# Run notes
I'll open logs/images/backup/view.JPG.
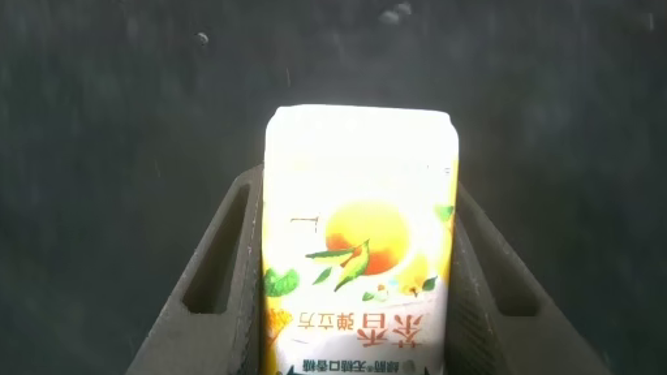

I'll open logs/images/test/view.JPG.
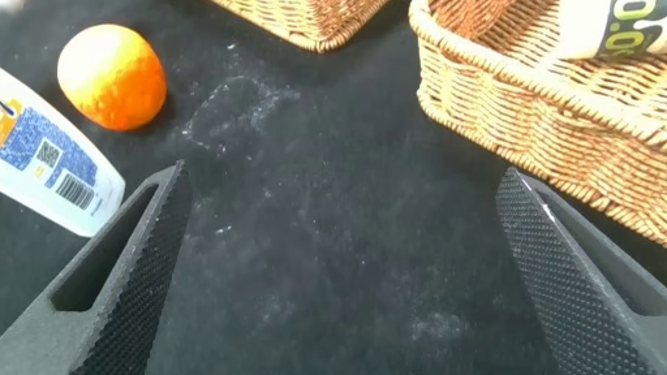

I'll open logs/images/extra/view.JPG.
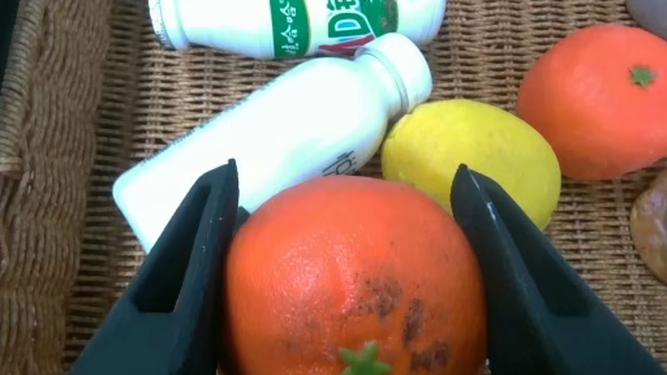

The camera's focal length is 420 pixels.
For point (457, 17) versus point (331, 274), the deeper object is point (457, 17).
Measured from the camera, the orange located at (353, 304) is eight centimetres away.
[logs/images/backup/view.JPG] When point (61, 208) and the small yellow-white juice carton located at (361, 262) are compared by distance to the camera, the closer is the small yellow-white juice carton located at (361, 262).
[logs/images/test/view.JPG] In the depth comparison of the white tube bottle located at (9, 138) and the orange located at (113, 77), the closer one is the white tube bottle.
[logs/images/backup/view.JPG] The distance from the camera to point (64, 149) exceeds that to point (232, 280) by ten centimetres.
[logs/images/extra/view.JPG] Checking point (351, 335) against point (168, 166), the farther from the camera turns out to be point (168, 166).
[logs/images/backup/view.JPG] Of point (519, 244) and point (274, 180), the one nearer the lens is point (274, 180).
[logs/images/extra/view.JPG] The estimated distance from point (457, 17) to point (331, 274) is twenty-three centimetres.
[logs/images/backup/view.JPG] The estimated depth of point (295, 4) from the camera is seventeen centimetres.
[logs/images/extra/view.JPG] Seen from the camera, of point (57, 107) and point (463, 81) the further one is point (463, 81).
